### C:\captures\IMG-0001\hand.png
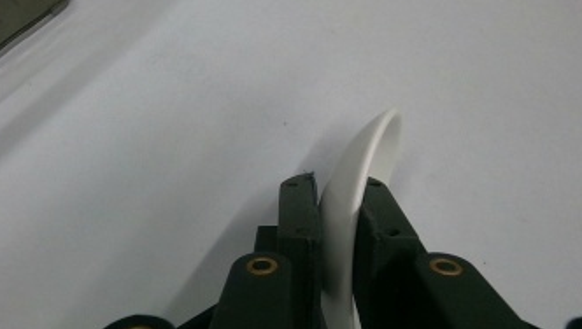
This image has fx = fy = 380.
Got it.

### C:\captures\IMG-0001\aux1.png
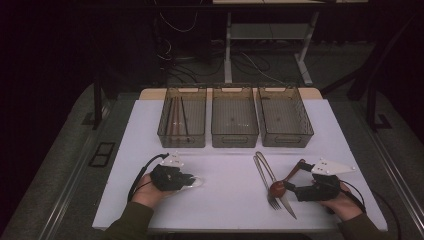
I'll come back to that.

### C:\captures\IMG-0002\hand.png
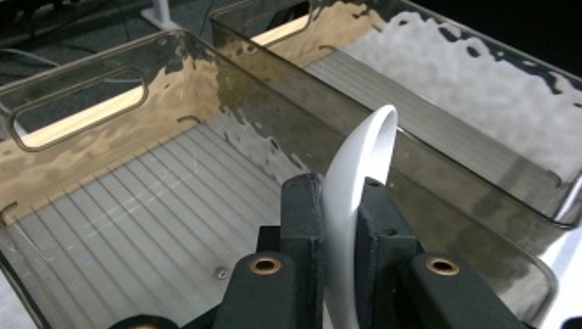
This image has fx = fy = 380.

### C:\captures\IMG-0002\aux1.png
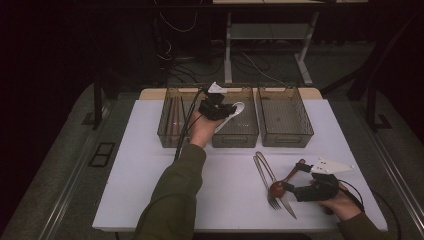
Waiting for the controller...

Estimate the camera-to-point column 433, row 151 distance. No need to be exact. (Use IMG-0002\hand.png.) Roughly 0.20 m from the viewpoint.
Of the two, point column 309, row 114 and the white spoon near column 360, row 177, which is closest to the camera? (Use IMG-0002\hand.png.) The white spoon near column 360, row 177, I think.
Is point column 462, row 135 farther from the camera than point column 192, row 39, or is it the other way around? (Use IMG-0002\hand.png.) Point column 462, row 135 is deeper.
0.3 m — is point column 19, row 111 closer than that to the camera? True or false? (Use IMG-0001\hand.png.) True.
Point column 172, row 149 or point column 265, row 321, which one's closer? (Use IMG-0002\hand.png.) That would be point column 265, row 321.
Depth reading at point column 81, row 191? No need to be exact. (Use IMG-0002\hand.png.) It's 0.25 m away.
